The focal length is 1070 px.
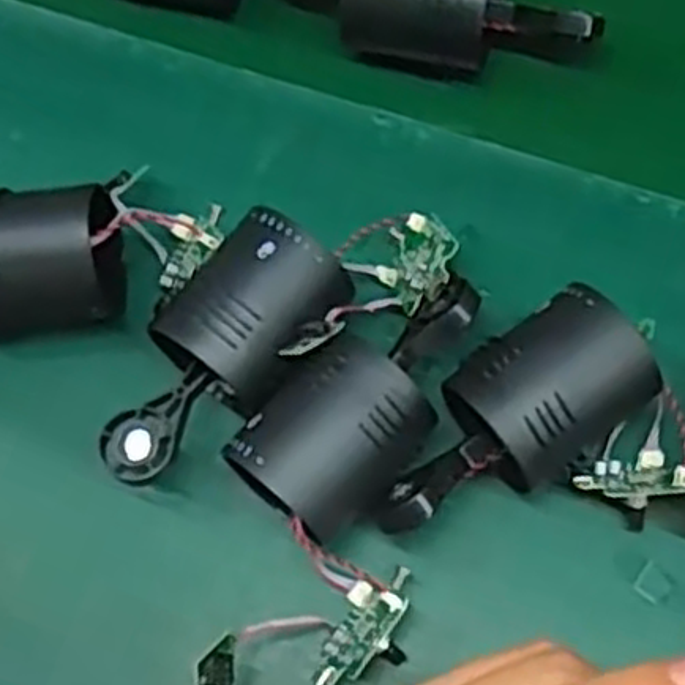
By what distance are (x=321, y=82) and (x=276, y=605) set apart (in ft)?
0.993

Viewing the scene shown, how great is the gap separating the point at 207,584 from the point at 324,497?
0.075 m

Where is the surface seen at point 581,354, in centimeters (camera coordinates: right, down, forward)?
(8.7, 0.4, 38.6)

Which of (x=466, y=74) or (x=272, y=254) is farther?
(x=466, y=74)

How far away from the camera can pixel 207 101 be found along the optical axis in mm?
515

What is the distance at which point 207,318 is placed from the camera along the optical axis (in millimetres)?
411

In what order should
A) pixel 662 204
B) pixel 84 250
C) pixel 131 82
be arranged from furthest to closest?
pixel 131 82 > pixel 662 204 > pixel 84 250

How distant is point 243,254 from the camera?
415 mm

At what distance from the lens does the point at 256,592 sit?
42.4cm

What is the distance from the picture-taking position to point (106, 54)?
1.735 feet

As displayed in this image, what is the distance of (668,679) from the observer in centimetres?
17.6

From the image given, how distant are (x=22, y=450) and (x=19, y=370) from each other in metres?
0.036

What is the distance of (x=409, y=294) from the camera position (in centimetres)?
44.5

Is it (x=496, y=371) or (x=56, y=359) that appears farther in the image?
(x=56, y=359)

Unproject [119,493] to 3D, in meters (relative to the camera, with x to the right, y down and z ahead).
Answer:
(-0.092, 0.062, 0.441)

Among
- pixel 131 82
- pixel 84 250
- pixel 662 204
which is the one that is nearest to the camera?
pixel 84 250

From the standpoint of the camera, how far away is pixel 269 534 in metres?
0.431

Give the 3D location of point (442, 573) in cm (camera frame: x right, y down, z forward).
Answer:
(3.9, 9.1, 41.6)

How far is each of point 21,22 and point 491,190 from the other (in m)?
0.244

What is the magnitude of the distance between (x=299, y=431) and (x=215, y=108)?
0.647 ft

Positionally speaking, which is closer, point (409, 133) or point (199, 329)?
point (199, 329)

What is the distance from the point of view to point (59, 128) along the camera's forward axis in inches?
20.34

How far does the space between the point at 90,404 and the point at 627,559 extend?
22.9cm
